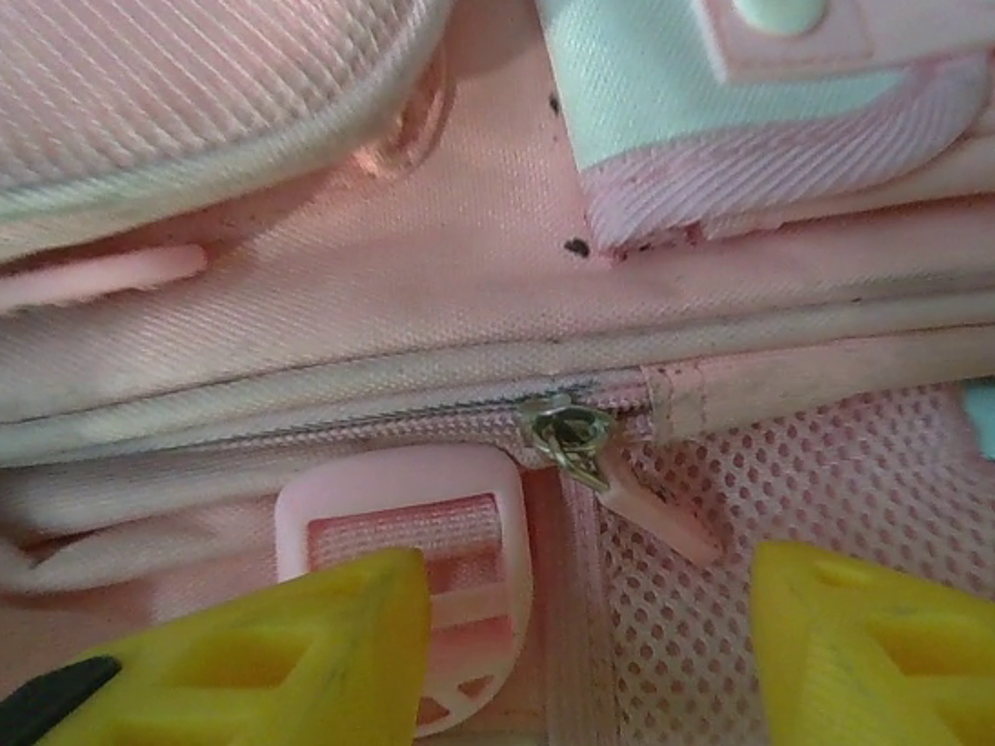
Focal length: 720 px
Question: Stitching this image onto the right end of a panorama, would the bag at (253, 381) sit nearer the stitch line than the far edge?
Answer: Yes

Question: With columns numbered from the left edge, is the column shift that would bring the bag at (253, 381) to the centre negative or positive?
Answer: Positive

